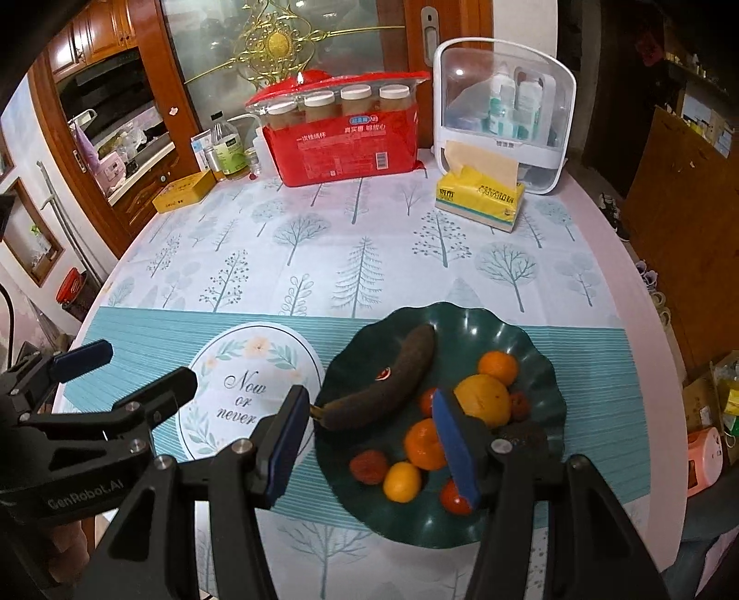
How far off is the green plate at (526, 344) from whoever took this picture? It may not be in the frame, in which case answer can't see it. Answer: ~26.2 centimetres
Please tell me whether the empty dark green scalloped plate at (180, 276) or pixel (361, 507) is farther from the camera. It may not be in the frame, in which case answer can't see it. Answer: can't see it
I want to know how far the dark banana is from the camera. It may not be in the frame, in which case answer can't see it. Answer: ~24.4 centimetres
